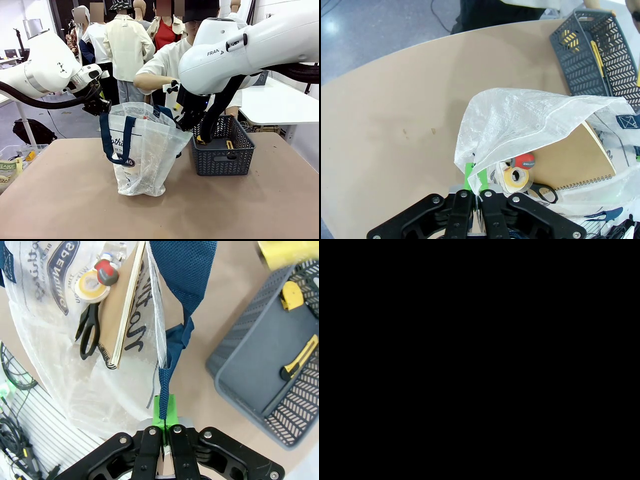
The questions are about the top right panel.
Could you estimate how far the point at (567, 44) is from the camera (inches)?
15.3in

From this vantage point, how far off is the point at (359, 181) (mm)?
313mm

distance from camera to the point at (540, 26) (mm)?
443mm

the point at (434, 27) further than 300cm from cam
nope

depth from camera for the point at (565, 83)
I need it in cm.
45.7cm

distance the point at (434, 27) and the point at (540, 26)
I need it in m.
1.022m

